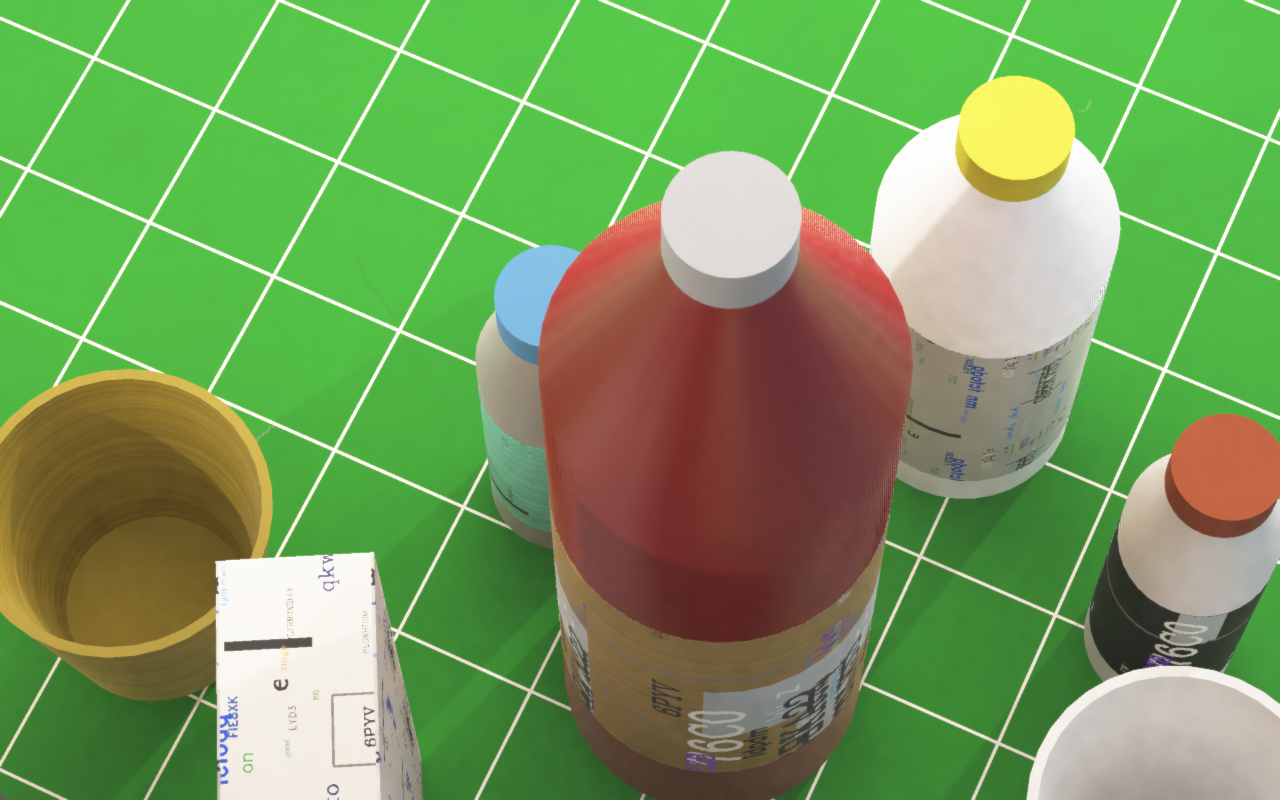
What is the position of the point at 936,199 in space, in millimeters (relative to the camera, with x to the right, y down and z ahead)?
(79, -53, 906)

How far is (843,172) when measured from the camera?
1077 mm

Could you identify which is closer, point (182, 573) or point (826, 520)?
point (826, 520)

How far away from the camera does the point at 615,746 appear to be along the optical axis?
3.195 feet

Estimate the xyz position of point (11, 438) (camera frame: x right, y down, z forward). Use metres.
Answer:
(-0.177, 0.011, 0.960)

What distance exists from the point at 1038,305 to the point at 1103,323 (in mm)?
147

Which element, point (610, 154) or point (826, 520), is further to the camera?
point (610, 154)

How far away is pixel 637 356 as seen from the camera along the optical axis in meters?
0.76

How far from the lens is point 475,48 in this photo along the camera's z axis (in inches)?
43.11

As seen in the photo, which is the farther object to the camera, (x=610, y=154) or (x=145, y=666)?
(x=610, y=154)

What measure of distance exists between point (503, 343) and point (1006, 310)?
0.14 metres

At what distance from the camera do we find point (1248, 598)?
0.93 m

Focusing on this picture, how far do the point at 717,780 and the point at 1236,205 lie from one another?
0.846ft

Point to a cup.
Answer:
(127,525)

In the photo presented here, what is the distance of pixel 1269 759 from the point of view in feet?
3.07

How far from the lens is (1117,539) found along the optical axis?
94.1cm

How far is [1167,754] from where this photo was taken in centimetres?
96.4

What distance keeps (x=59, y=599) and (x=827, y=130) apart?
282 mm
